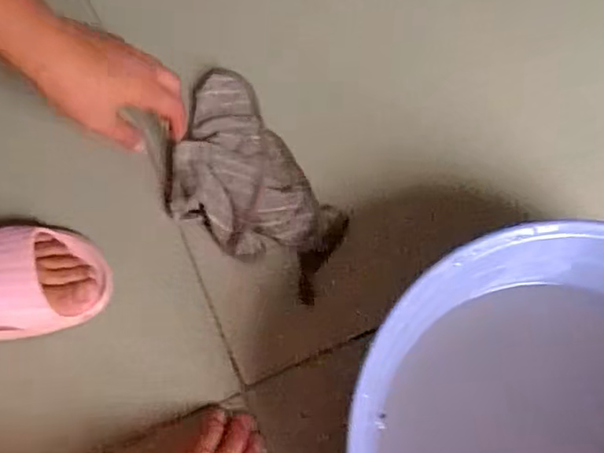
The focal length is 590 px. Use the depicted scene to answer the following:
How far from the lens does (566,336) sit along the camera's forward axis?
0.51 m

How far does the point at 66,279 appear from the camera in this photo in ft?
1.66

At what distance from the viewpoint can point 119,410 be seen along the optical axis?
0.50m

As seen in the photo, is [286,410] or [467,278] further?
[286,410]

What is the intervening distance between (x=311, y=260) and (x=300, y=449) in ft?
0.53

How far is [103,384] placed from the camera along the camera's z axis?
508 millimetres

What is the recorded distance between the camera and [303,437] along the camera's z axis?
492mm

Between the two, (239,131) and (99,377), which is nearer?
(99,377)

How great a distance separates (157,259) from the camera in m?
0.55

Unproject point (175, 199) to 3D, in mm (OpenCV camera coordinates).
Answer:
(-115, -25, 541)

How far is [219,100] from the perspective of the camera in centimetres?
59.2

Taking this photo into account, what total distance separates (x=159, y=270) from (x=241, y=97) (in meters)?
0.19

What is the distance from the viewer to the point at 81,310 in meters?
0.50

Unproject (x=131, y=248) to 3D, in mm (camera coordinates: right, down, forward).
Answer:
(-157, 20, 548)

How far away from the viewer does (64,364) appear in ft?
1.69

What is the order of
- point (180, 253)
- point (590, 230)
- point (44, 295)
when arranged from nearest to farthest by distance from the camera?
1. point (590, 230)
2. point (44, 295)
3. point (180, 253)

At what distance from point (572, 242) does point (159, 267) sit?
1.141ft

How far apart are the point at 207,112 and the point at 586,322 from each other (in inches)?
15.49

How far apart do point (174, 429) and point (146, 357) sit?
6.8cm

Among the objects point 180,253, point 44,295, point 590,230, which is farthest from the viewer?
point 180,253

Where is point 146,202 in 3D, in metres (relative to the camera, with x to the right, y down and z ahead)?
(-0.145, -0.022, 0.555)

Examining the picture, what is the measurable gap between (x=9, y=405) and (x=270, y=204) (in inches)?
11.01

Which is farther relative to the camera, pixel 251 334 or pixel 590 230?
pixel 251 334
